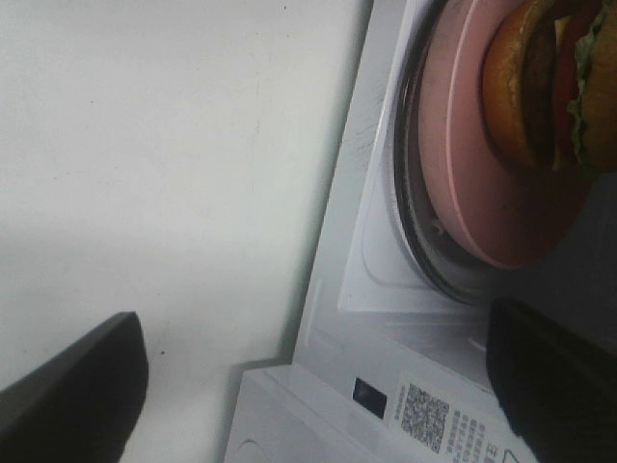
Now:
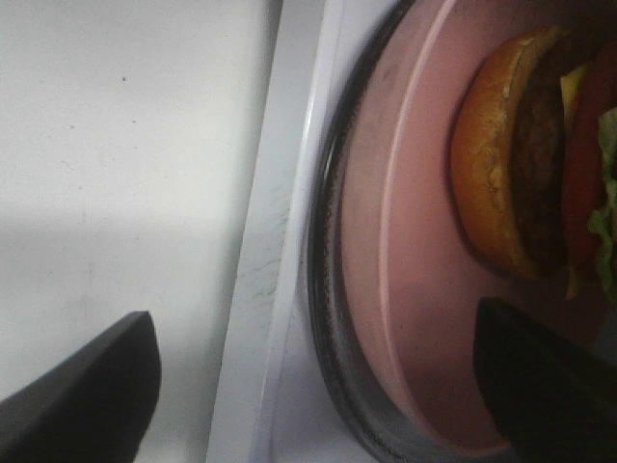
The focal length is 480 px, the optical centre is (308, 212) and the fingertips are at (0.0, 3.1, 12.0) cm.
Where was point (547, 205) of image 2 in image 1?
[542, 101]
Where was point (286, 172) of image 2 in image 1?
[383, 71]
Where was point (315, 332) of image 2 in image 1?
[395, 177]
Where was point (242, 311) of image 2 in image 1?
[347, 160]
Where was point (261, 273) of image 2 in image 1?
[362, 135]
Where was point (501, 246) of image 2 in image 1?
[512, 132]
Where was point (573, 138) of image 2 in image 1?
[560, 56]
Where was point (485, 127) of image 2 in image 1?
[507, 51]
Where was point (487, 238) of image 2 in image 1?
[504, 127]
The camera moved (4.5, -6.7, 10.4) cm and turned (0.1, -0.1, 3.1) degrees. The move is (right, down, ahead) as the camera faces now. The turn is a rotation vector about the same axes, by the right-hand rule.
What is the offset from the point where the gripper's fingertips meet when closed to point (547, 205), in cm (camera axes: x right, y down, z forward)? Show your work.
In image 1: (542, 101)
Lens distortion: small
Without the rotation = (542, 101) rotated by (-0.1, 0.1, -3.1) degrees = (537, 89)
Shift in y = 89 - 205 = -116 px
Pixels from centre = 89 - 212 = -123 px
Depth = (focal length × move down - pixels from centre × move ahead) / shift = (480 × (-6.7) - (-123) × 10.4) / (-116) = (-3216 - (-1279.2)) / (-116) = -1936.8 / (-116) = 16.7 cm
Right of the camera = (x - centre x) × depth / focal length = (547 - 308) × 16.7 / 480 = 8.3 cm
Down from the camera = (y - centre y) × depth / focal length = (205 - 212) × 16.7 / 480 = -0.2 cm
Offset = (right, down, depth) - fingertips = (8.3, -0.2, 16.7) - (0.0, 3.1, 12.0) = (8.3, -3.3, 4.7) cm
Between the fingers? no
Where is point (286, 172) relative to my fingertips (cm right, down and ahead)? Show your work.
In image 1: (383, 71)
Lens distortion: small
Without the rotation = (383, 71) rotated by (-0.1, 0.1, -3.1) degrees = (376, 68)
Shift in y = 68 - 172 = -104 px
Pixels from centre = 68 - 212 = -144 px
Depth = (focal length × move down - pixels from centre × move ahead) / shift = (480 × (-6.7) - (-144) × 10.4) / (-104) = (-3216 - (-1497.6)) / (-104) = -1718.4 / (-104) = 16.5 cm
Right of the camera = (x - centre x) × depth / focal length = (286 - 308) × 16.5 / 480 = -0.8 cm
Down from the camera = (y - centre y) × depth / focal length = (172 - 212) × 16.5 / 480 = -1.4 cm
Offset = (right, down, depth) - fingertips = (-0.8, -1.4, 16.5) - (0.0, 3.1, 12.0) = (-0.8, -4.5, 4.5) cm
Between the fingers? no
